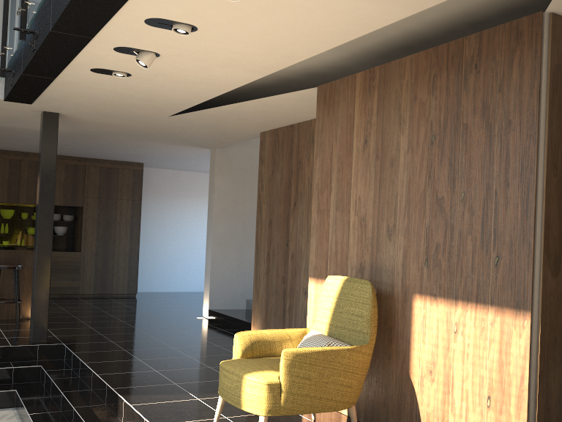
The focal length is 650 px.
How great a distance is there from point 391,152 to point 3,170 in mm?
9289

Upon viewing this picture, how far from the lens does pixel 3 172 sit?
469 inches

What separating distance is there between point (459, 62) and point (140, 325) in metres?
6.48

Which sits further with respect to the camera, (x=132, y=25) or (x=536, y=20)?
(x=132, y=25)

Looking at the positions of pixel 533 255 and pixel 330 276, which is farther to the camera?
pixel 330 276

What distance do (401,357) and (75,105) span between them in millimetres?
4601

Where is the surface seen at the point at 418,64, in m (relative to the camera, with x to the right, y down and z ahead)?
(0.95, -1.01, 4.51)

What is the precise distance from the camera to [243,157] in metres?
10.4

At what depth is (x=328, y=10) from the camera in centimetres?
378

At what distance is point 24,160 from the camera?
39.6ft

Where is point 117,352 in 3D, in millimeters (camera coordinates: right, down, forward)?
(-1805, 1563, 7151)

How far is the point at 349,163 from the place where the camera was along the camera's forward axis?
17.0ft

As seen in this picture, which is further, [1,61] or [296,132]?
[296,132]

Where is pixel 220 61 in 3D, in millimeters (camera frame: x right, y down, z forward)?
(-464, -1149, 5009)

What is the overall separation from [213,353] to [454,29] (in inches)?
172

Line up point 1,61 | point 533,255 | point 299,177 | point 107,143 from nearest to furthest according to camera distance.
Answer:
point 533,255 → point 1,61 → point 299,177 → point 107,143

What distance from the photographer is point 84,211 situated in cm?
1259

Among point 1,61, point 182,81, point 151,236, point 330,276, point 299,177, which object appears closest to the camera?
point 330,276

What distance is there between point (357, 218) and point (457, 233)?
3.60 ft

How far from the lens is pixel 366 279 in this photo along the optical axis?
4.89 meters

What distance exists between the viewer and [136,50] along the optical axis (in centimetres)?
483

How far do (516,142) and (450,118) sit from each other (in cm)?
59

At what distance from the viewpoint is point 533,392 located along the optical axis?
3571 mm
